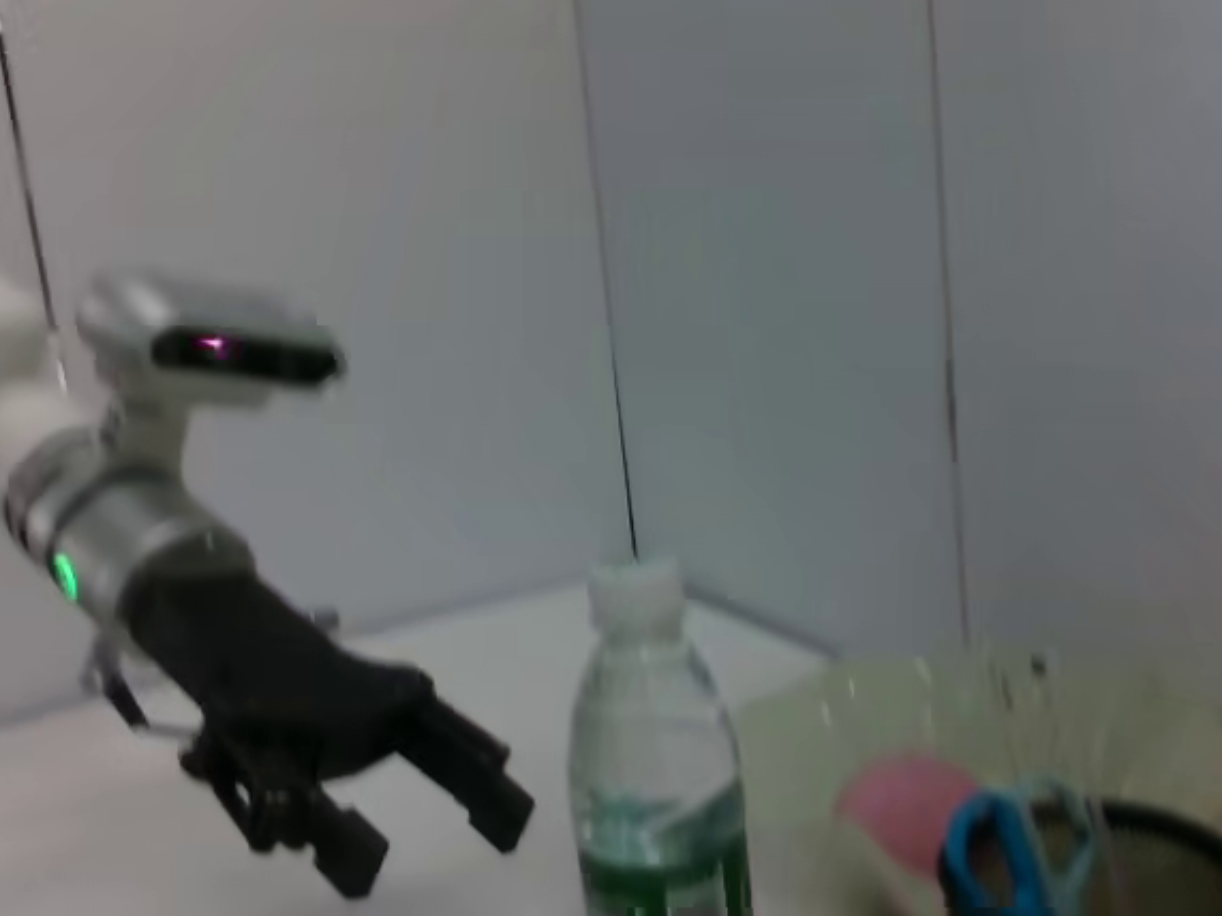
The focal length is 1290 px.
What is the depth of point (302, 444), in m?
0.927
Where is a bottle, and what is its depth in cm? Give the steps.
Position in the image: (658, 792)
Opposite edges: (568, 761), (737, 748)
Span in pixels = √((737 − 568)² + (761 − 748)²) = 169 px
True span ≈ 5.7 cm
Depth = focal length × true span / span in pixels = 1290 × 5.7 / 169 = 43.5 cm
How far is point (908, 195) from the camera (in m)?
0.672
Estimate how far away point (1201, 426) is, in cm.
54.0
